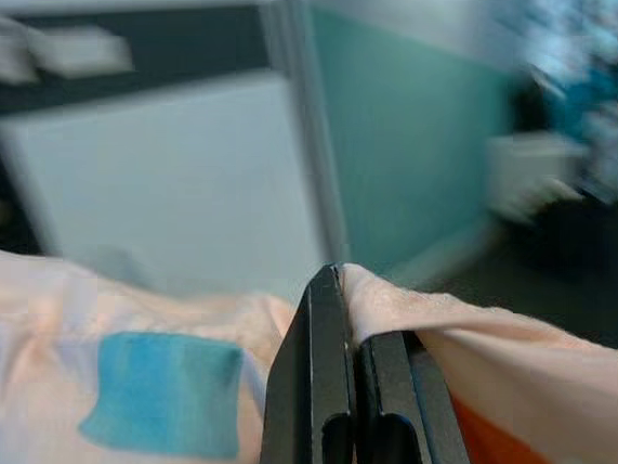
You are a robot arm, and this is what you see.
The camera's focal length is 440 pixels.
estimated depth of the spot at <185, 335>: 0.107 meters
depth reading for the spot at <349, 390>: 0.069 meters
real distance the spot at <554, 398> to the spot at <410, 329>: 0.027 meters
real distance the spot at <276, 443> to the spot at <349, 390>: 0.013 meters
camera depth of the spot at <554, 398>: 0.077 meters
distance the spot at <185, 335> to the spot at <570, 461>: 0.084 meters
